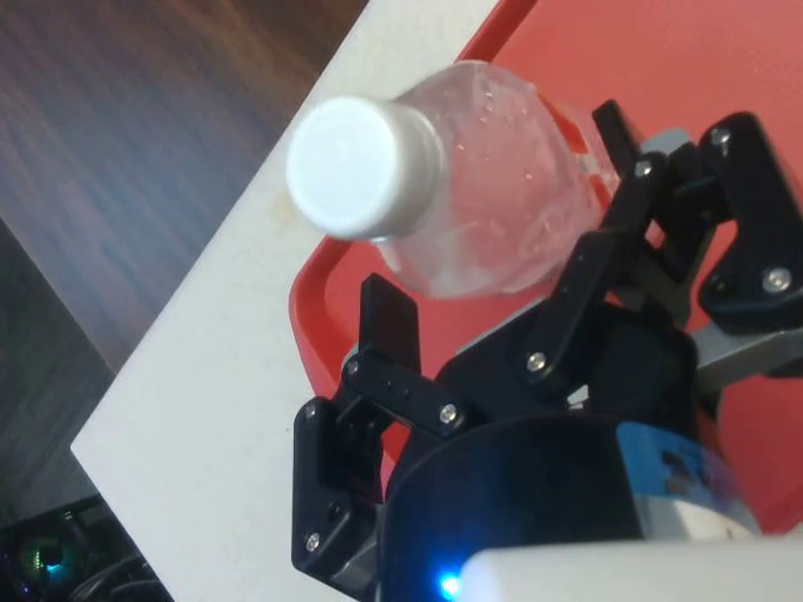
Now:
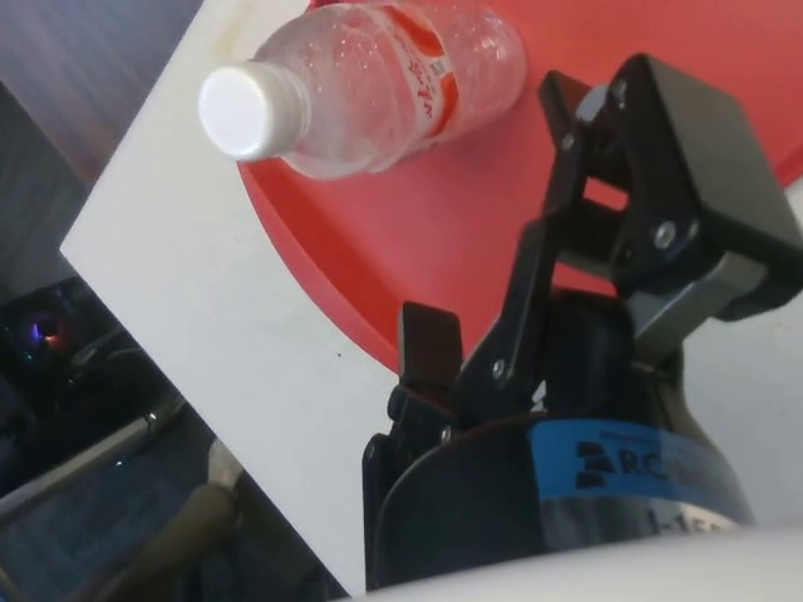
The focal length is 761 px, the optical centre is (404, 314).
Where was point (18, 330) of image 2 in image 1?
[18, 560]
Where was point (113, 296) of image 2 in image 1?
[129, 504]
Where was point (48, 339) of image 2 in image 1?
[50, 569]
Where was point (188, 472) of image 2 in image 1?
out of view
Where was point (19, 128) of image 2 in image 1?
[52, 346]
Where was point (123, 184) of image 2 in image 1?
[156, 368]
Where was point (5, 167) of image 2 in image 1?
[32, 385]
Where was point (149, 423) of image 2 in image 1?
out of view
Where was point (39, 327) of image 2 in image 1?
[41, 555]
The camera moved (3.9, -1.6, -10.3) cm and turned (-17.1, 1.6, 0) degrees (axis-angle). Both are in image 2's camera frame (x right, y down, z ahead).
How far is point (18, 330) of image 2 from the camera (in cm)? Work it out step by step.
Match in image 1: (18, 560)
Lens distortion: small
Corrected for the turn = (18, 560) rotated by (17.1, -1.6, 0) degrees = (11, 327)
Parallax in x = 11 - 18 = -7 px, too small to triangulate
Depth by eye ≈ 142.2 cm
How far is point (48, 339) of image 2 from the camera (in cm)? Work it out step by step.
Match in image 1: (50, 569)
Lens distortion: small
Corrected for the turn = (50, 569) rotated by (17.1, -1.6, 0) degrees = (43, 335)
Parallax in x = 43 - 48 = -5 px, too small to triangulate
Depth by eye ≈ 144.8 cm
